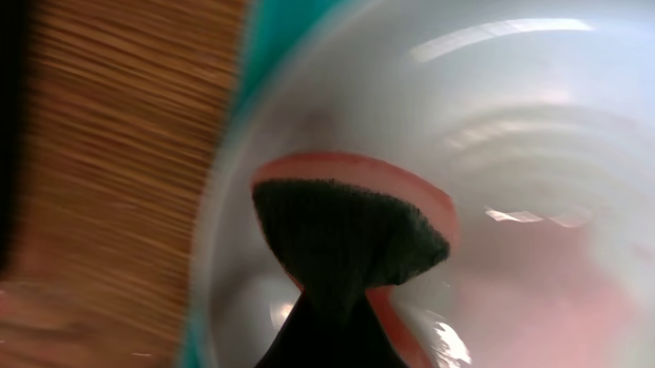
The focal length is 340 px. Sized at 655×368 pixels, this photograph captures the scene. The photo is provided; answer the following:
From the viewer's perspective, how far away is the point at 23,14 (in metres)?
0.113

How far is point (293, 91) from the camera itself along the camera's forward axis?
0.336ft

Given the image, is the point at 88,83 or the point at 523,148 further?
the point at 88,83

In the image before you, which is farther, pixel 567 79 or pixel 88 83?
pixel 88 83

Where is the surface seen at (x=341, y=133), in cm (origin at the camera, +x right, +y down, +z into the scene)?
(0.4, -1.5, 10.1)

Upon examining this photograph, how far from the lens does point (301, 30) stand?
101mm

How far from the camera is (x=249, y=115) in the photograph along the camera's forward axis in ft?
0.350

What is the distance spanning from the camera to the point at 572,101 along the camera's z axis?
91mm

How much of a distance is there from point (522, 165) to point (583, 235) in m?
0.027

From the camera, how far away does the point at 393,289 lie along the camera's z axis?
0.350 ft

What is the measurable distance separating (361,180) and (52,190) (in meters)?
0.112

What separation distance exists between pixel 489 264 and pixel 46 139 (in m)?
0.154

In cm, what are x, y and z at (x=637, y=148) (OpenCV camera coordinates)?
(8.4, -1.0, 9.1)

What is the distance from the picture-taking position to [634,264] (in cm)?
9.5

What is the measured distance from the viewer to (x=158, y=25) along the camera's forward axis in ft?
0.362

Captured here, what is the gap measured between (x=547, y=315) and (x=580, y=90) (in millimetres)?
66

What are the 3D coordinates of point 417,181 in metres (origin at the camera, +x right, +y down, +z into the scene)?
(0.026, -0.001, 0.101)

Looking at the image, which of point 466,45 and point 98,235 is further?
point 98,235

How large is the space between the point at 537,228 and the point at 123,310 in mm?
143

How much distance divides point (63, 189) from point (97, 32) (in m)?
0.056

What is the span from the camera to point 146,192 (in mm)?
119
